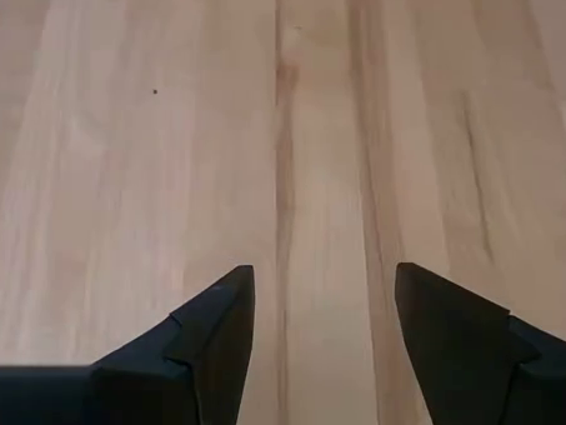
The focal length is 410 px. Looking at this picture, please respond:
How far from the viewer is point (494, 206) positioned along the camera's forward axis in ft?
0.757

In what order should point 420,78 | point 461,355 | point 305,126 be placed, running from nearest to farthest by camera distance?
point 461,355
point 305,126
point 420,78

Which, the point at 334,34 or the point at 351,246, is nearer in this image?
the point at 351,246

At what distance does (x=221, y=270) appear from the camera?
0.663ft

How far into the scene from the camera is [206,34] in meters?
0.252

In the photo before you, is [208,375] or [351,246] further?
[351,246]

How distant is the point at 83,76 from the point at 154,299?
13.6 cm

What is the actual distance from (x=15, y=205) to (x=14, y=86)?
0.072m

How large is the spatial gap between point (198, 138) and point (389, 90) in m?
0.121

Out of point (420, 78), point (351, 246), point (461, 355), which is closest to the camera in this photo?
point (461, 355)

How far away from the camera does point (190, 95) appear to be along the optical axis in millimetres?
235

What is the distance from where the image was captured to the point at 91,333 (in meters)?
0.185

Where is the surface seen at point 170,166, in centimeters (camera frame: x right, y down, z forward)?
(-6.1, -2.4, 21.9)

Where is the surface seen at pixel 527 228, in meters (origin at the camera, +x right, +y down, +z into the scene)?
(0.140, 0.009, 0.228)

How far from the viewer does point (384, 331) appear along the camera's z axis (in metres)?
0.200

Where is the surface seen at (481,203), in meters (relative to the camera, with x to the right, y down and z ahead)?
(0.114, -0.005, 0.231)

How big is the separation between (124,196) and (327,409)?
14.5 cm

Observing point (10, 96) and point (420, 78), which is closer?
point (10, 96)

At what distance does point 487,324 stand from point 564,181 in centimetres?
22.1

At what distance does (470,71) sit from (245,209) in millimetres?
176

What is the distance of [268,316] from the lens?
19.6cm

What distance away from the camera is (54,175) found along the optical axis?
0.689 ft

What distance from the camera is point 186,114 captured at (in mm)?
231
